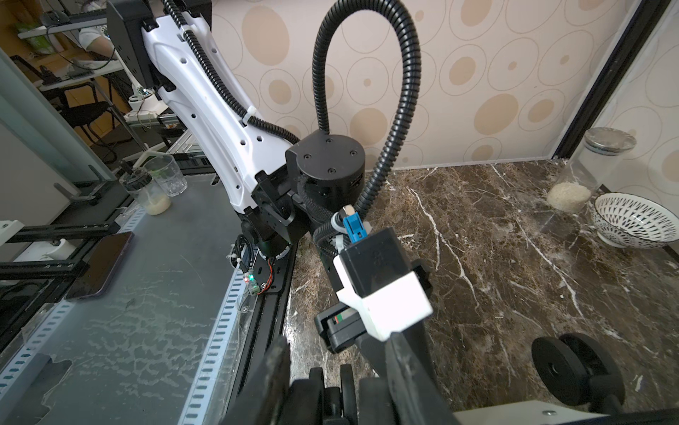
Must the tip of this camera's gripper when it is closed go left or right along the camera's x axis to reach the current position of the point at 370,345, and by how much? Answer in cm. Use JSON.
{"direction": "right", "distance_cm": 2.2}

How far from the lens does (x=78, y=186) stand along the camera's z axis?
2160 millimetres

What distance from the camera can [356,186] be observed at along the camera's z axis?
198mm

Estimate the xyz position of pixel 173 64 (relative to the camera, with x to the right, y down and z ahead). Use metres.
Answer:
(-0.167, -0.138, 0.240)

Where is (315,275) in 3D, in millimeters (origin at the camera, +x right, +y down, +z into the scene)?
(-46, 122, 484)

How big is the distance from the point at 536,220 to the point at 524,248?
3.30 inches

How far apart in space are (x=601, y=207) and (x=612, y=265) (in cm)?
10.7

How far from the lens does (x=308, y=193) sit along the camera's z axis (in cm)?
19.3

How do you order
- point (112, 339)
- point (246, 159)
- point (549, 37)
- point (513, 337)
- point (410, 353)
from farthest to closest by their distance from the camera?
point (549, 37) → point (112, 339) → point (513, 337) → point (246, 159) → point (410, 353)

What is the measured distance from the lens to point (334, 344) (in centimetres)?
17.5

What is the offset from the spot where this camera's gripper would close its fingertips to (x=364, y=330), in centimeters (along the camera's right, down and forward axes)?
(1.8, 3.1, 7.9)

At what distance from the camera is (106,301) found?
19.54 inches

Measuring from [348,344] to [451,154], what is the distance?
67.4cm

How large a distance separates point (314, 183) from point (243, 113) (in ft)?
0.454

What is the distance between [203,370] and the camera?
39.0cm

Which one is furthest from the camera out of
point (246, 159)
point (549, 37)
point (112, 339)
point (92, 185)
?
point (92, 185)

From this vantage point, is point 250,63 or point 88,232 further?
point 88,232

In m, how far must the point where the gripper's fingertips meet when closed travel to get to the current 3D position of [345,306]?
0.096

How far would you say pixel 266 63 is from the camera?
0.564 metres

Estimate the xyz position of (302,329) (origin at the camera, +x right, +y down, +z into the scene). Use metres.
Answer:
(-0.062, 0.193, 0.417)

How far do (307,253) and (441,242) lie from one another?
0.286 m

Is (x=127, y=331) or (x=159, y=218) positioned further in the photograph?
(x=159, y=218)

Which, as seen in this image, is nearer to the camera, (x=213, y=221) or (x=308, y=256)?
(x=308, y=256)

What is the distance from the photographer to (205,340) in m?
0.422

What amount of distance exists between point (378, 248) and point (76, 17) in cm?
98.8

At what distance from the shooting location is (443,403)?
0.205 feet

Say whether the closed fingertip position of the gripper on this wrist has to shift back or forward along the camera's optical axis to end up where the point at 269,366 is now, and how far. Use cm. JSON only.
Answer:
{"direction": "back", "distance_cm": 2.0}
